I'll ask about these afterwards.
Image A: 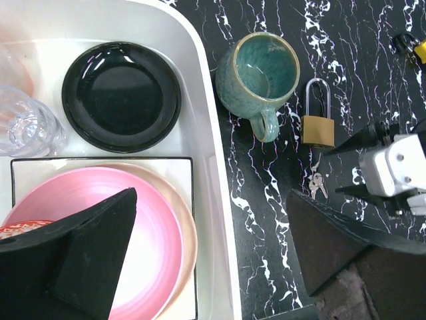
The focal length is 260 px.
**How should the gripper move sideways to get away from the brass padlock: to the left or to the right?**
Left

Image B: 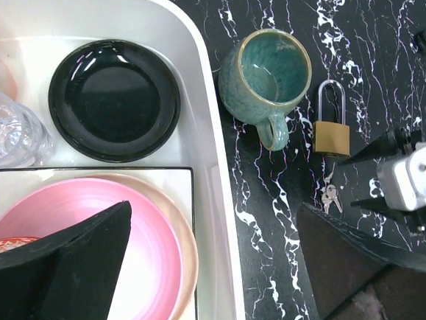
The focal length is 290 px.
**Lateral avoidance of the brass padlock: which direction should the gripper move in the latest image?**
Left

